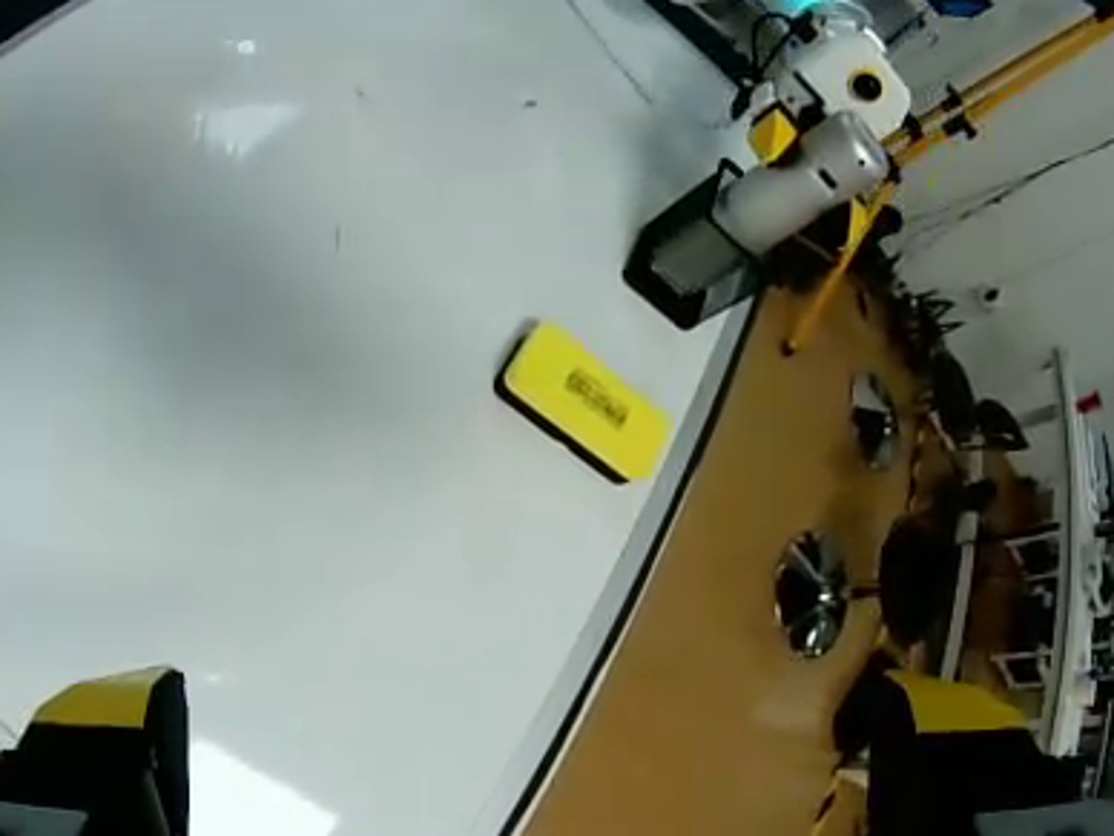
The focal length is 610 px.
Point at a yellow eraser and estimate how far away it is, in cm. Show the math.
Pixel: (555, 380)
Endpoints: (518, 351), (658, 461)
Size in the image = sqrt((658 - 518)^2 + (461 - 351)^2) = 178 px
Physical size: about 11.2 cm
Depth = focal length * physical size / size in the image = 610 * 11.2 / 178 = 38.4 cm
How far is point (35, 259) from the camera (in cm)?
24.3
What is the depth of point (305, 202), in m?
0.333
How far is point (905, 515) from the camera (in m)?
1.994
